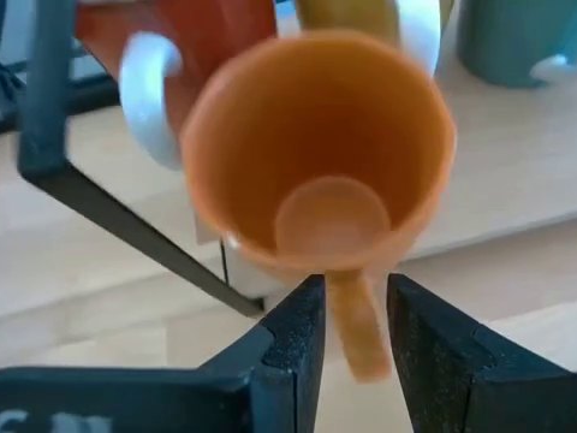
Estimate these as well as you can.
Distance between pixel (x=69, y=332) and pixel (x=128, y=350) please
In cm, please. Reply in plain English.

Estimated: 4.8 cm.

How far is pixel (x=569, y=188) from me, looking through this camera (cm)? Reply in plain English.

Looks like 21.3 cm.

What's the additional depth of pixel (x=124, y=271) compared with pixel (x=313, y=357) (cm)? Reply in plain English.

About 21.4 cm.

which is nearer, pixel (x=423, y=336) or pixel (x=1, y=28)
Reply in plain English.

Pretty sure it's pixel (x=423, y=336).

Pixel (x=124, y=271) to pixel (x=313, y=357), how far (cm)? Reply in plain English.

Close to 24.7 cm.

